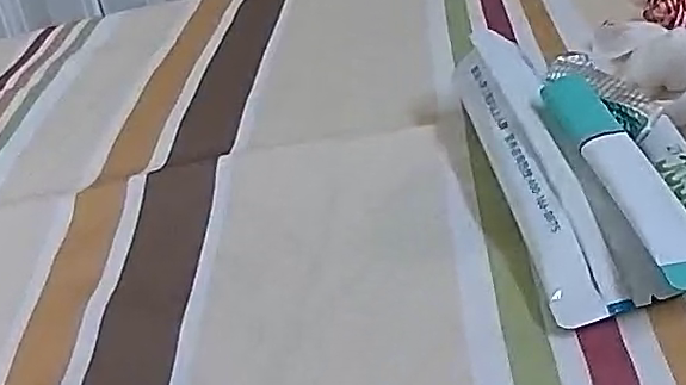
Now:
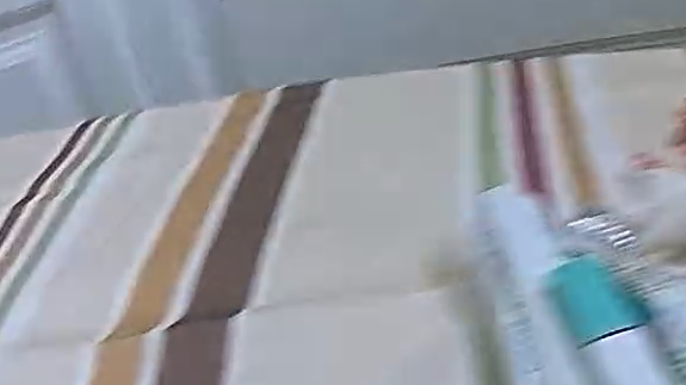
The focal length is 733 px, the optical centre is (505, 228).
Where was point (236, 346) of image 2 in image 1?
[223, 183]
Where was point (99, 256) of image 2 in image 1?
[73, 128]
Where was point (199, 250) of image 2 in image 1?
[177, 114]
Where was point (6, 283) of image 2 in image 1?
out of view
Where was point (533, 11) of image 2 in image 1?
out of view
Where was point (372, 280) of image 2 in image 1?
[356, 126]
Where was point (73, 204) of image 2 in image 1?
[42, 90]
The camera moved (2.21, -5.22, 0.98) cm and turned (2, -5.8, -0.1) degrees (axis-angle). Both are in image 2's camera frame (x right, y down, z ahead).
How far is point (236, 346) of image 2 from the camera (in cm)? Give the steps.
Same point in image 1: (223, 183)
Lens distortion: too large to triangulate
Estimated depth ≈ 26.2 cm
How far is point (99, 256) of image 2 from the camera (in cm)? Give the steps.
Same point in image 1: (73, 128)
Lens distortion: too large to triangulate
Estimated depth ≈ 32.3 cm
